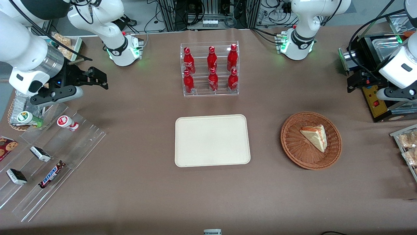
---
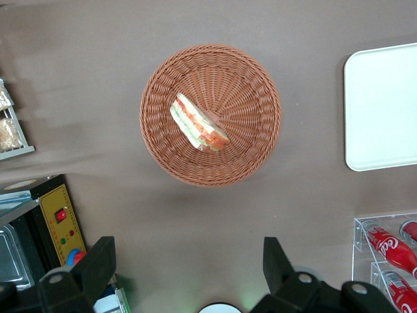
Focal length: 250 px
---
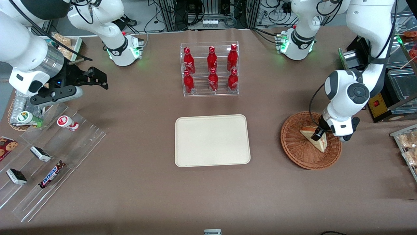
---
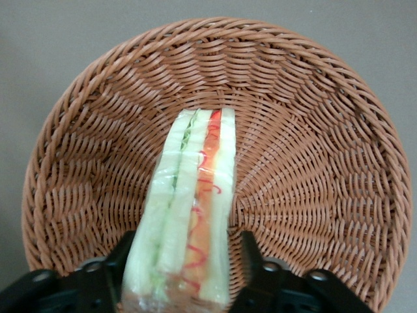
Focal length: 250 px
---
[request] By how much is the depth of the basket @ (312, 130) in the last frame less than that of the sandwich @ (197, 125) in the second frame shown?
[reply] 24.3 cm.
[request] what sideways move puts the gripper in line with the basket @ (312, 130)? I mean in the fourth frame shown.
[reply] 10.6 cm right.
